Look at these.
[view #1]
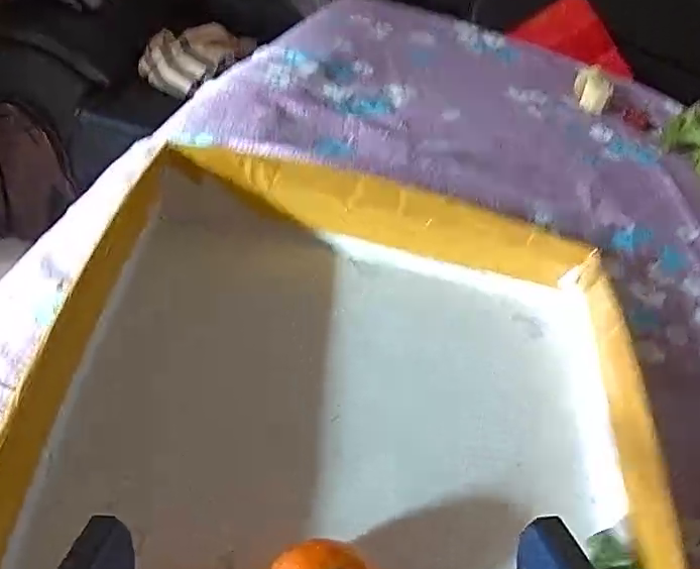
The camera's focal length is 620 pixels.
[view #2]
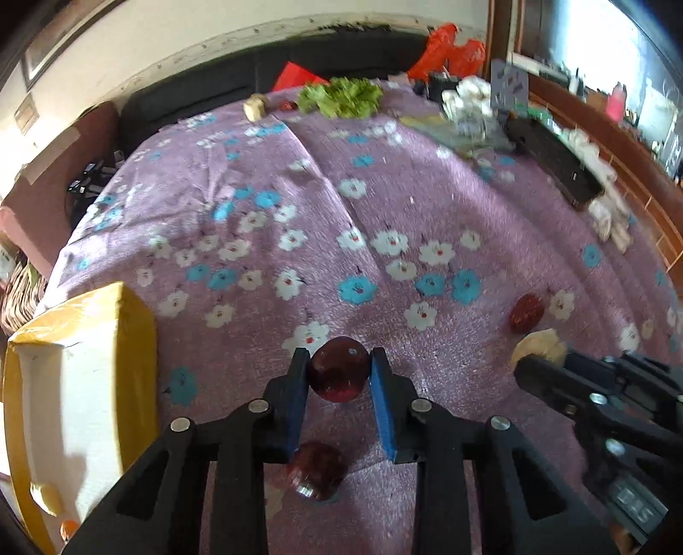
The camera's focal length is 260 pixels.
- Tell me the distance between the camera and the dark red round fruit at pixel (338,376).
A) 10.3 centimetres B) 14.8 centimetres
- A
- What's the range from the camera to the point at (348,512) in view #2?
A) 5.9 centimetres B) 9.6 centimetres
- B
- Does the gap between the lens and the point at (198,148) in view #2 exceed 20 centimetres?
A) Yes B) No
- A
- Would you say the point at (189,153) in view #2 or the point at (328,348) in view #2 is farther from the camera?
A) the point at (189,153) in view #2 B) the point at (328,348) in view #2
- A
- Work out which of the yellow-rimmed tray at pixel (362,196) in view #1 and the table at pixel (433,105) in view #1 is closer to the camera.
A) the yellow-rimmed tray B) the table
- A
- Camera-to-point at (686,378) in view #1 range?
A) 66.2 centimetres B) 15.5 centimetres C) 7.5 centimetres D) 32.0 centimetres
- D
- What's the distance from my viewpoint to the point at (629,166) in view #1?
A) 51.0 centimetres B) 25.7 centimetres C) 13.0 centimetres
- A
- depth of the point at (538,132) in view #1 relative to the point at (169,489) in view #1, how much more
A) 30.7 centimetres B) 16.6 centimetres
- A
